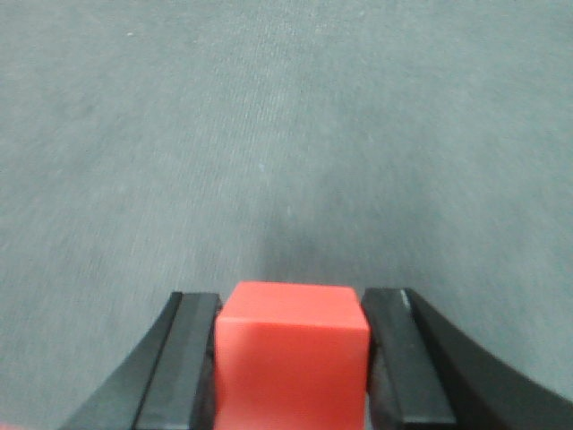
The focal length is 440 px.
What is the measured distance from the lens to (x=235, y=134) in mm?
275

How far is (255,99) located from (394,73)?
0.092m

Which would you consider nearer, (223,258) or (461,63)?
(223,258)

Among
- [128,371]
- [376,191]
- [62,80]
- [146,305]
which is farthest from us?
[62,80]

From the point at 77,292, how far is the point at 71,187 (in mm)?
63

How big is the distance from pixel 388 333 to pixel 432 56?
0.800ft

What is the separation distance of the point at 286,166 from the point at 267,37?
9.4 centimetres

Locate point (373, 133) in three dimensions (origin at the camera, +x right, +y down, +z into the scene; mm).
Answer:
(54, -41, 274)

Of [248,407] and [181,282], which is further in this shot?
[181,282]

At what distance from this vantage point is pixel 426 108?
0.280 m

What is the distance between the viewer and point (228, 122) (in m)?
0.278

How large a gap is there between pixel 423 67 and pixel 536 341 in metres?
0.176

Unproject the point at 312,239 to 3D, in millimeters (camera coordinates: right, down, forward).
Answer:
(15, 23, 253)

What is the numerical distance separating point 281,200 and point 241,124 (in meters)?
0.056

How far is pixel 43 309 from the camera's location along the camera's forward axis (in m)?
0.243

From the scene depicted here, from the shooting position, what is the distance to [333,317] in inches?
3.98

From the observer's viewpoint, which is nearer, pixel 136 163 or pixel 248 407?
pixel 248 407

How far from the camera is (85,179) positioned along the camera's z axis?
26.7cm

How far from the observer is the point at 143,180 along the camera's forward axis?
0.873 feet

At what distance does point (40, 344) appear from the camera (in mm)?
237

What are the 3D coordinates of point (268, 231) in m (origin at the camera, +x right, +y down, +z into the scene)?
(-0.010, 0.018, 0.255)

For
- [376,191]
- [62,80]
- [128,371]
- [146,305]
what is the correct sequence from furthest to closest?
[62,80] > [376,191] > [146,305] > [128,371]

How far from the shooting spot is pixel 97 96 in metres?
0.284
